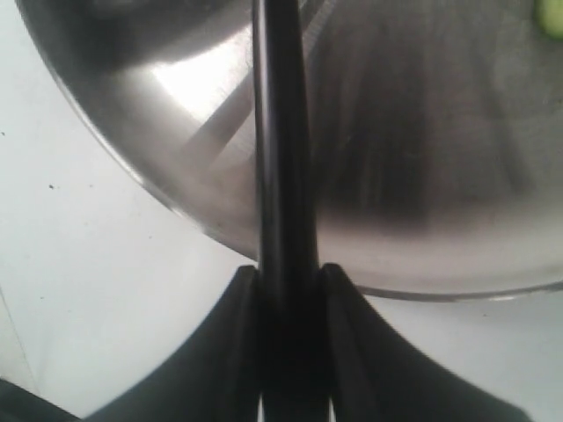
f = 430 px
Find which of the green vegetable @ [553, 16] and the steel plate @ [422, 247] lies farther from the camera.
steel plate
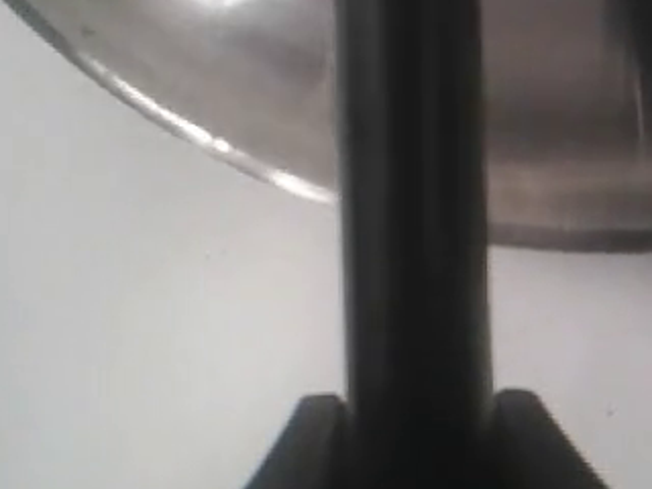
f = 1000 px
Find which of the knife @ [410, 84] and the spot at [210, 33] lies farther from the camera.
spot at [210, 33]
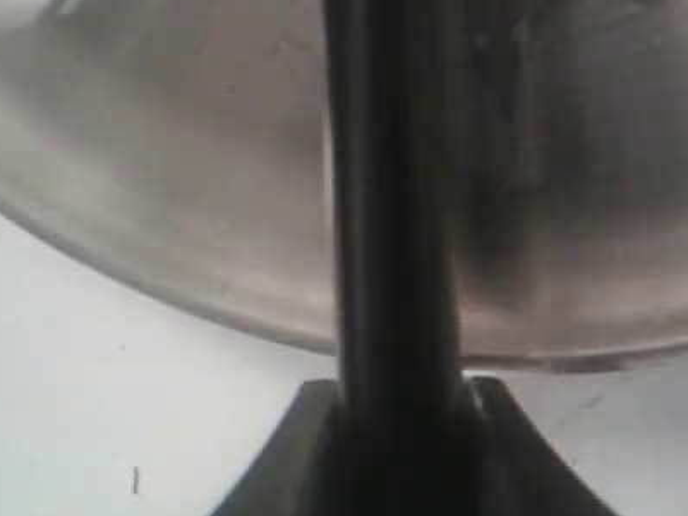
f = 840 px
Find which of the plate @ [95, 204] and the knife @ [383, 174] lies farther from the camera.
plate
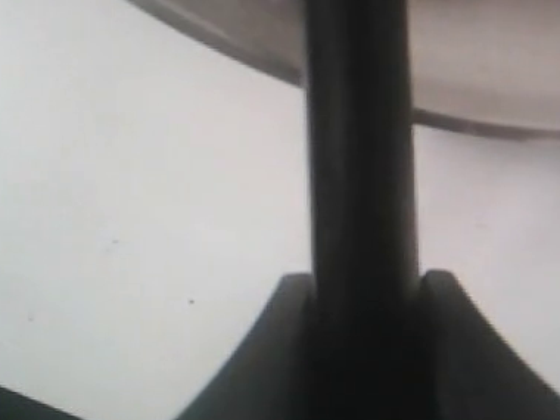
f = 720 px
Find which of the spot at [295, 414] and the spot at [67, 199] lies farther from the camera.
spot at [67, 199]
